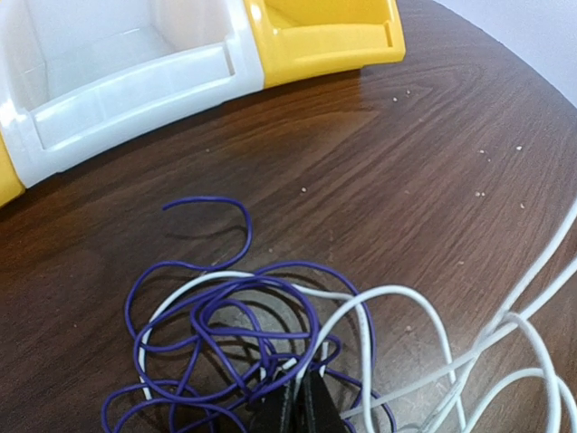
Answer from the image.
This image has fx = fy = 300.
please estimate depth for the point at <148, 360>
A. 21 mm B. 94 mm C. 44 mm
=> B
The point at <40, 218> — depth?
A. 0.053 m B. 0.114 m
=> B
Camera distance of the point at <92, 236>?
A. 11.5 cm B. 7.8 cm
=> A
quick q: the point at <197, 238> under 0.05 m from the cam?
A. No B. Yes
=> A
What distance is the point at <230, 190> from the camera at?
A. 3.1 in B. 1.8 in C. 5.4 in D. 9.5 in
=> C
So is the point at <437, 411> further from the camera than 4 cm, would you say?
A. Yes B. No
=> A
